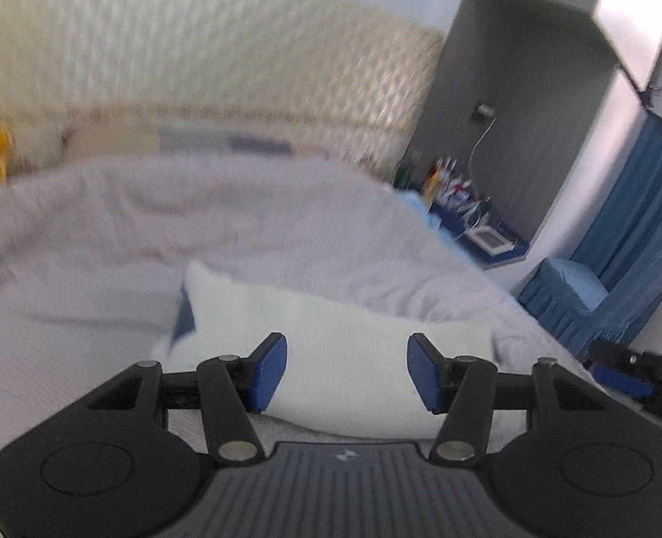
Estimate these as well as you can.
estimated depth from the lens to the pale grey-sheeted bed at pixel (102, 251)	0.543 m
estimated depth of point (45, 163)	0.683 m
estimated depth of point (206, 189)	0.662 m
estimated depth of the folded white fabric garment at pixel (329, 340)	0.526 m
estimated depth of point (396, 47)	0.991 m
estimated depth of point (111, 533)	0.038 m
